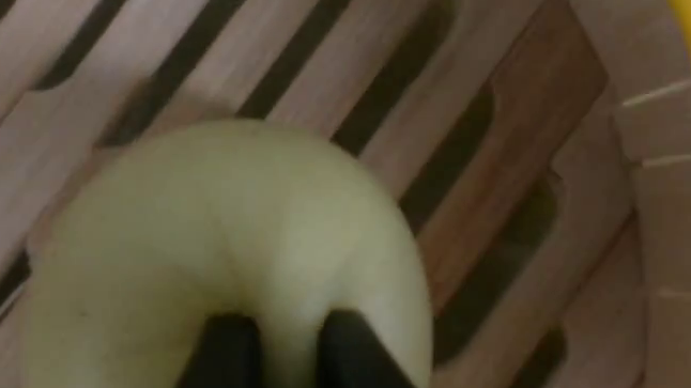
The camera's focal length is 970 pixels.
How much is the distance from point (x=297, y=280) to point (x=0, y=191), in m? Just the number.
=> 0.05
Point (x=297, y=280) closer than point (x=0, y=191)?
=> yes
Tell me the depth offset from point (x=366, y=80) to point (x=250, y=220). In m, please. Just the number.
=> -0.03
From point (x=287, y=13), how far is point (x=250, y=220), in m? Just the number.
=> 0.04
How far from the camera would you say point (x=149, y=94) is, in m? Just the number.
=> 0.15
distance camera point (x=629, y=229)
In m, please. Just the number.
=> 0.15
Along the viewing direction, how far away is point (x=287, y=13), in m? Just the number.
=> 0.14
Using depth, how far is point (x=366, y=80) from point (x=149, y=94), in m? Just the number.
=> 0.03
